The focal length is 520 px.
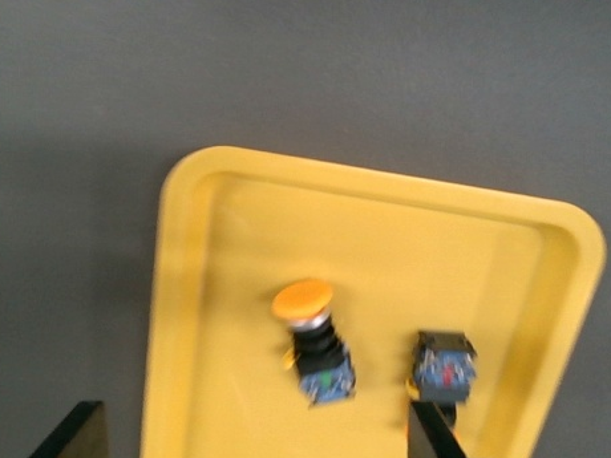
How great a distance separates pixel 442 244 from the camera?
1.114 feet

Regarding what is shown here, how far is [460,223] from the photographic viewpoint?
33.6 centimetres

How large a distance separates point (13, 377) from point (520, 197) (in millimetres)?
372

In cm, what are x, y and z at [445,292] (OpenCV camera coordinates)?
(9.4, 4.3, 35.0)

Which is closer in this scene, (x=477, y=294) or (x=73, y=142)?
(x=73, y=142)

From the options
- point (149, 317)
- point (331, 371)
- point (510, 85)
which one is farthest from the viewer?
point (149, 317)

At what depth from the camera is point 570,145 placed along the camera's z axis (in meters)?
0.322

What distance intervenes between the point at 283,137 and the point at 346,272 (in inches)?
3.87

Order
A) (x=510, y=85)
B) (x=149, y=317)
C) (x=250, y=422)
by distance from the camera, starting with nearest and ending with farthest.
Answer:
(x=510, y=85) → (x=149, y=317) → (x=250, y=422)

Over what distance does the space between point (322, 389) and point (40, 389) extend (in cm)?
21.3

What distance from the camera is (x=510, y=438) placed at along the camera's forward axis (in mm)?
361

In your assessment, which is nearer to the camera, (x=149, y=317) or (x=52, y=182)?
(x=52, y=182)

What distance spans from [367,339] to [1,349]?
10.44 inches

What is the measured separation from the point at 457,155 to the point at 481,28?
0.074 m

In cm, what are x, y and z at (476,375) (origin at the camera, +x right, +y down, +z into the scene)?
(11.0, 9.5, 33.5)

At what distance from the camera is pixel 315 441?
385mm

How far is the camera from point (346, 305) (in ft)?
1.154

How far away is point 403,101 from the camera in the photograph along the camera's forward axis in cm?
31.4

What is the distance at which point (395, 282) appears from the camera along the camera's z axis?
1.139 feet

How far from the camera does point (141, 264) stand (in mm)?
344

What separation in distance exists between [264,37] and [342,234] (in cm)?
13.0

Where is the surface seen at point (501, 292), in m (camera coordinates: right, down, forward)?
(0.131, 0.043, 0.350)
